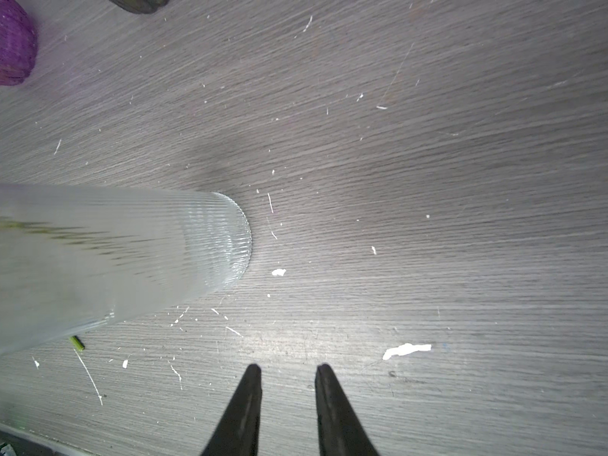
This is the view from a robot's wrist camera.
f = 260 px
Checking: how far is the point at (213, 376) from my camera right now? 25.4 cm.
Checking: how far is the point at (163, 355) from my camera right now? 27.8 cm.
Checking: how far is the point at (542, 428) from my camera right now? 16.3 cm.
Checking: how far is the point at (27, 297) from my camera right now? 9.9 cm.
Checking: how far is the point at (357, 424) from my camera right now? 6.6 cm.
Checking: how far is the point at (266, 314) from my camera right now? 23.0 cm.
